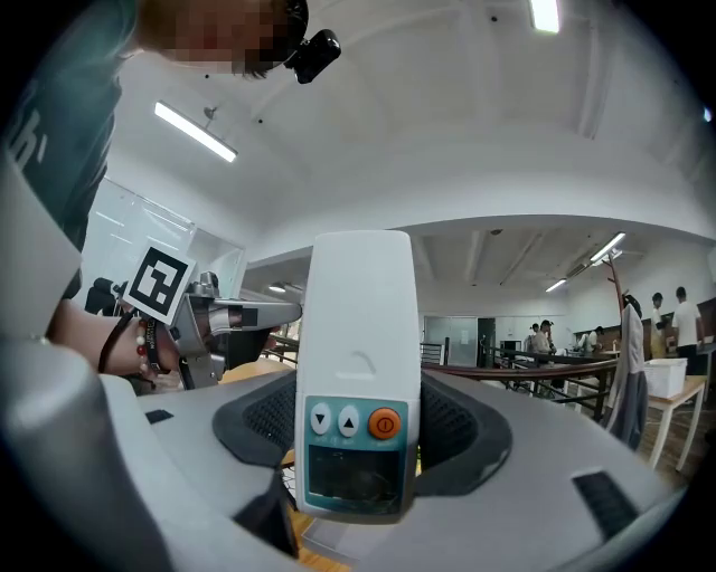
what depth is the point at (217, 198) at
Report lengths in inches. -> Maybe 85.6 in.
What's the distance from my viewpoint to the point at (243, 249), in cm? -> Roughly 267.9 cm.
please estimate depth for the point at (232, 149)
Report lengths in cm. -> I'd say 133.1 cm.
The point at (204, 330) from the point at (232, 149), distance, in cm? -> I get 238.0 cm.
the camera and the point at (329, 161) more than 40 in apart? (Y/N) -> Y
